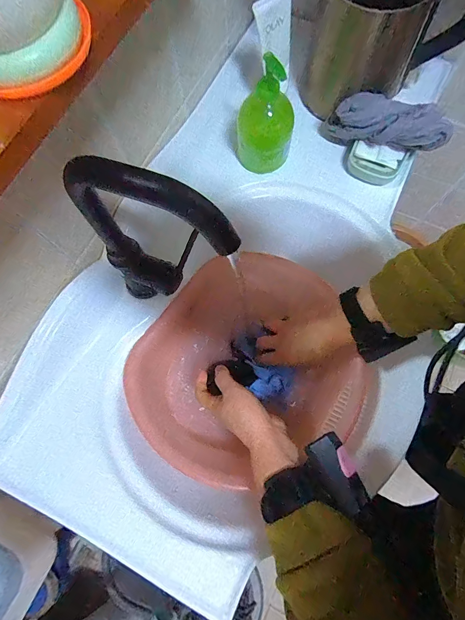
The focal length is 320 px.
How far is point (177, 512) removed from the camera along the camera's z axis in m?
0.41

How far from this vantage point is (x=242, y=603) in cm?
80.7

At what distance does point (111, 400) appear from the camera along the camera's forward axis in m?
0.45

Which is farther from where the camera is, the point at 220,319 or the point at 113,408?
the point at 220,319

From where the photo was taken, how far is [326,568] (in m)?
0.27

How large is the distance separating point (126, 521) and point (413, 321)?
1.330ft

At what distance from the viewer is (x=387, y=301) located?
340 mm

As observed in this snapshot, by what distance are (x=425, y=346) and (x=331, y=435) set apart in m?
0.22

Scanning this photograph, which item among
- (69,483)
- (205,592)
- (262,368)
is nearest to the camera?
(205,592)

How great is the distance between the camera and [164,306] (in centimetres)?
49.4

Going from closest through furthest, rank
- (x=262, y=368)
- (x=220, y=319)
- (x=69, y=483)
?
1. (x=69, y=483)
2. (x=262, y=368)
3. (x=220, y=319)

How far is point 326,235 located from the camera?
0.55 metres

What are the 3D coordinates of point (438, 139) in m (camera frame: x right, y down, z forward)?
(0.286, -0.236, 0.448)

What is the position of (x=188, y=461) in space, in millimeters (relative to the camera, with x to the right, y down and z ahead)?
(-55, 191, 409)

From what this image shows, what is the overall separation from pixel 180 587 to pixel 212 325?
348mm

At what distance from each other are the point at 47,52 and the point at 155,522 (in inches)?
18.08

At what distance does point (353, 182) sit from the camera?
1.708 feet

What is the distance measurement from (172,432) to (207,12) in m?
0.59

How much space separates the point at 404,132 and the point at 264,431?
454 mm

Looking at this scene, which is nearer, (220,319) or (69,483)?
(69,483)

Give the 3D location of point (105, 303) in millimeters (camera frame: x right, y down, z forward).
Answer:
(-187, -9, 473)

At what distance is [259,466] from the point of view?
1.112 feet

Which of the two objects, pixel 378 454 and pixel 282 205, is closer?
pixel 378 454
